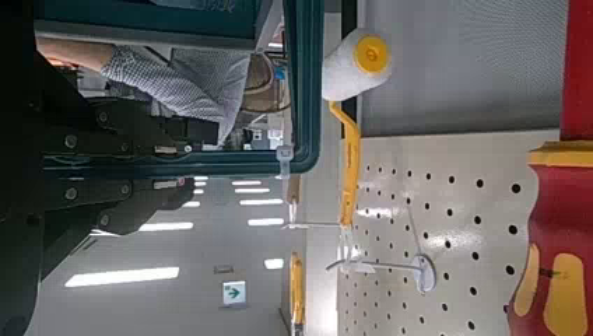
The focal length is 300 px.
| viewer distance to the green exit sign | 314.2 centimeters |
